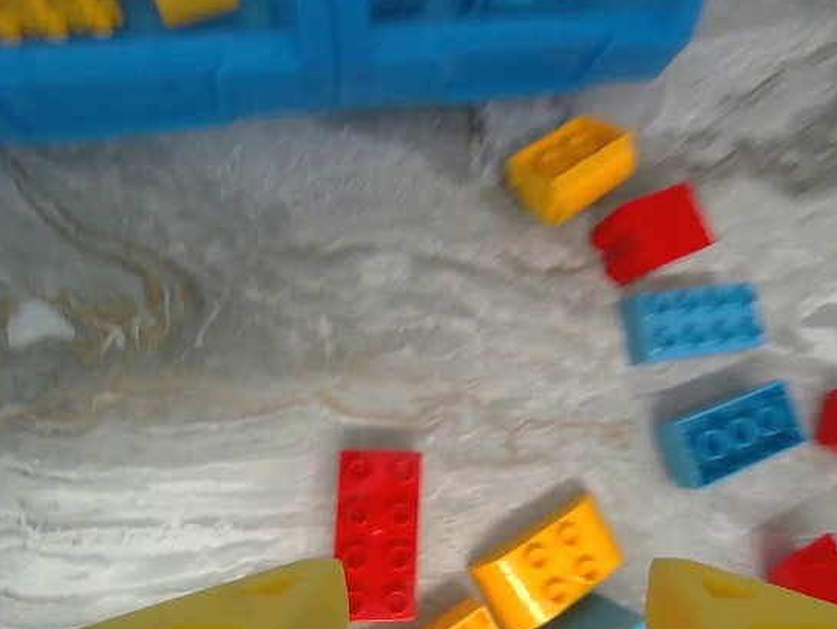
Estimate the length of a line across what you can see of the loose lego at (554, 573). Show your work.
True size ~ 3.5 cm
Edge pixels: (526, 529), (574, 603)
Size in the image = sqrt((574 - 526)**2 + (603 - 529)**2) = 88 px
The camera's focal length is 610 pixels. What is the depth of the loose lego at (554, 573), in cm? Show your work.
Depth = focal length * true size / size in the image = 610 * 3.5 / 88 = 24.3 cm
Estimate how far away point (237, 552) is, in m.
0.232
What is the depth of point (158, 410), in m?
0.232
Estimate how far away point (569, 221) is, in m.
0.291
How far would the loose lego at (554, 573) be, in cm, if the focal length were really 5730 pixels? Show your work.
Depth = focal length * true size / size in the image = 5730 * 3.5 / 88 = 227.9 cm
